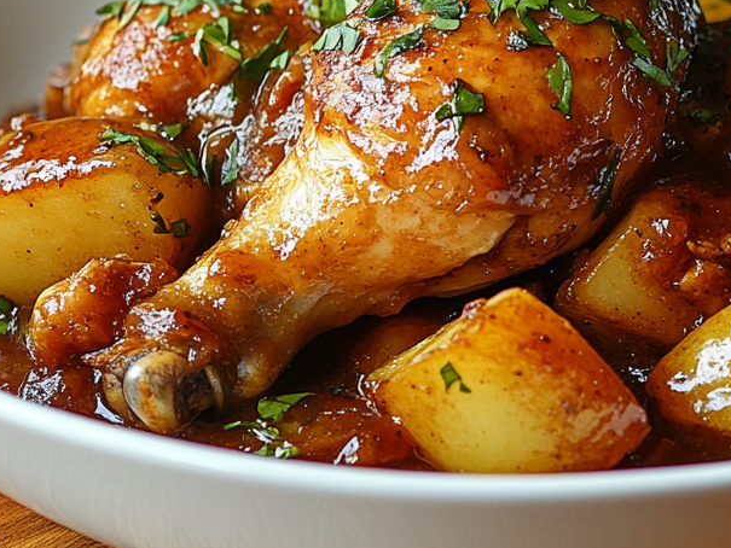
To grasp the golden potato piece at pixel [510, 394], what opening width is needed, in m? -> around 0.03 metres
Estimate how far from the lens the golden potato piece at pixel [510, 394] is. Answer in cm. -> around 39 centimetres
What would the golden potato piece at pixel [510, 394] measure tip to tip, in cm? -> around 4 centimetres
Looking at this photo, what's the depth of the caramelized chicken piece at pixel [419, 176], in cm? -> around 41 centimetres
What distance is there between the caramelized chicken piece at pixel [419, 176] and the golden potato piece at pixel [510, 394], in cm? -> around 4 centimetres
